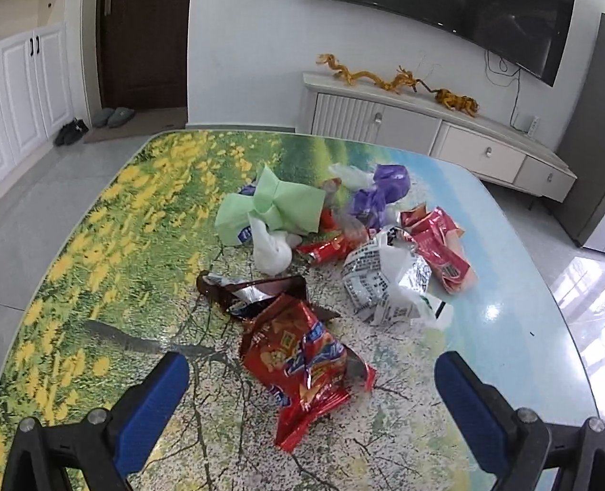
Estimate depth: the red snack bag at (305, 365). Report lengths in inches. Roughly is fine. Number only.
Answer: 6
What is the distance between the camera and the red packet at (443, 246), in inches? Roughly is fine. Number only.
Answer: 10
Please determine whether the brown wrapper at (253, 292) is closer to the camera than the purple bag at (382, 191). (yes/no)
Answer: Yes.
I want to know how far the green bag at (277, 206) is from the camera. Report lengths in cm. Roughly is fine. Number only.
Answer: 25
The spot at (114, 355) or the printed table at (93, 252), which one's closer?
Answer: spot at (114, 355)
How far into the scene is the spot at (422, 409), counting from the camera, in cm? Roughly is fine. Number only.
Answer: 17
